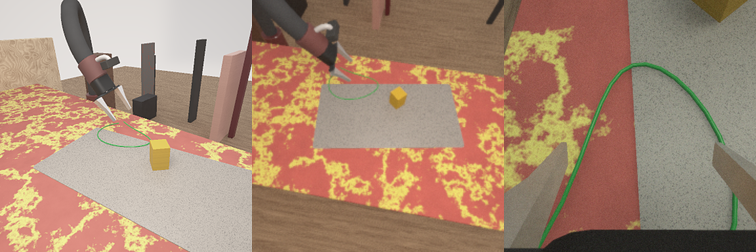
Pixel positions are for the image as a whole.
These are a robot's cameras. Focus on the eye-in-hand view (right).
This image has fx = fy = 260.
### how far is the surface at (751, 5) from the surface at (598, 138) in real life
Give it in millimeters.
203 millimeters

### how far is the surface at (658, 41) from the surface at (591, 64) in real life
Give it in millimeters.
71 millimeters

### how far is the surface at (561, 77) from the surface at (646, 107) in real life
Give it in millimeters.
91 millimeters

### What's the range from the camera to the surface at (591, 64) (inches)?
10.3 inches

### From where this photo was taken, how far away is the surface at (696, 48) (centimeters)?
25.8 centimeters

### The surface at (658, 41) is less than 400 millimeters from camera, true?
Yep

